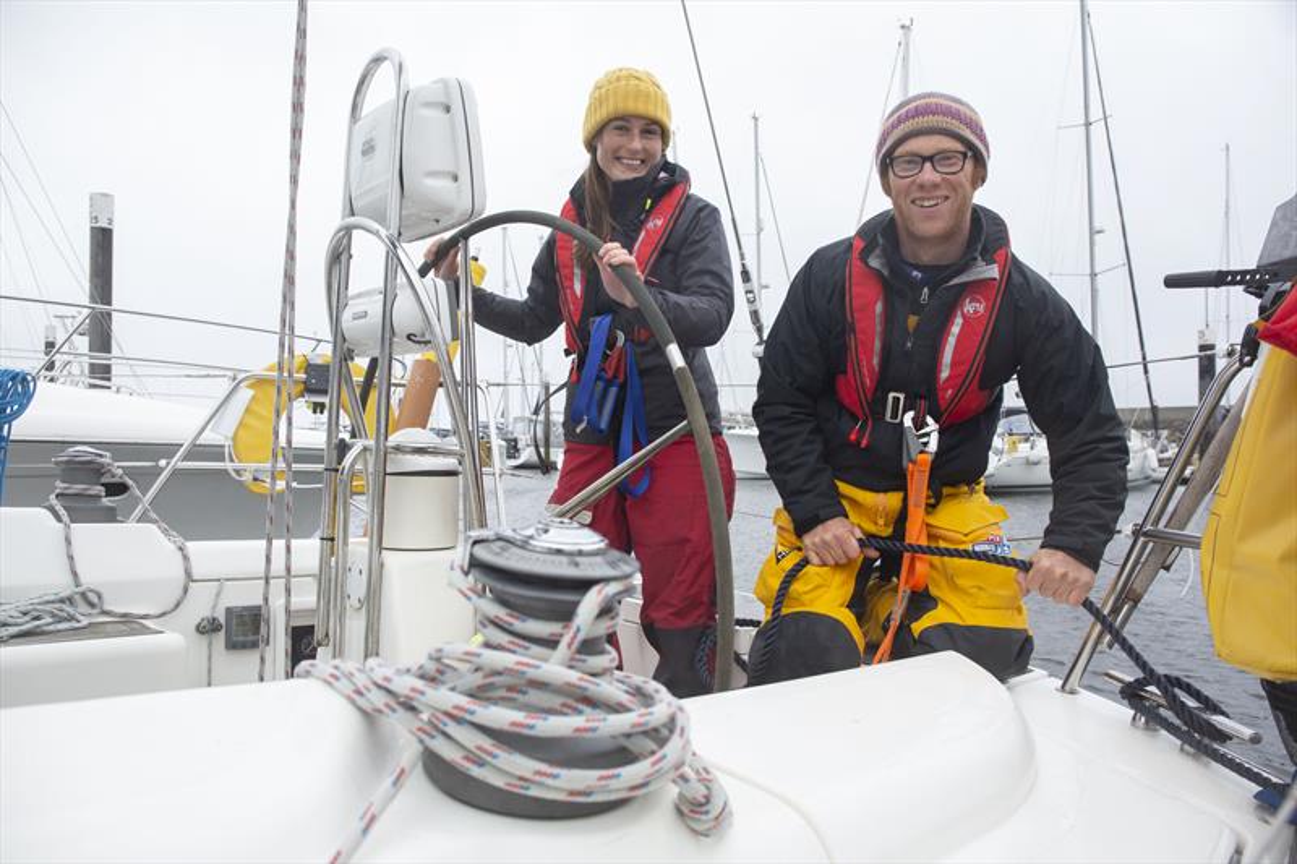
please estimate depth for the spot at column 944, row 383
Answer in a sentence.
The spot at column 944, row 383 is at a depth of 6.9 ft.

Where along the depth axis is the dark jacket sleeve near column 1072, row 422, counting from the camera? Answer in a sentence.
The photo places the dark jacket sleeve near column 1072, row 422 at a depth of 7.1 ft.

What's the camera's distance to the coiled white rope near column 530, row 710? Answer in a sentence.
Measured from the camera, the coiled white rope near column 530, row 710 is 3.6 ft away.

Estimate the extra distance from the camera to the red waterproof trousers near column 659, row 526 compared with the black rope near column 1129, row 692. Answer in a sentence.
The additional distance from the camera to the red waterproof trousers near column 659, row 526, beyond the black rope near column 1129, row 692, is 2.1 ft.

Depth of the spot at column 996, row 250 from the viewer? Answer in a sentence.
Seen from the camera, the spot at column 996, row 250 lies at a depth of 7.0 ft.

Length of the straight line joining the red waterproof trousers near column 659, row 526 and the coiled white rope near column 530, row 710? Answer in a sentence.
The straight-line distance between the red waterproof trousers near column 659, row 526 and the coiled white rope near column 530, row 710 is 4.2 ft.

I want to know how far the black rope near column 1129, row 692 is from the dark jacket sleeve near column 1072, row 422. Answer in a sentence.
The distance of the black rope near column 1129, row 692 from the dark jacket sleeve near column 1072, row 422 is about 2.0 ft.

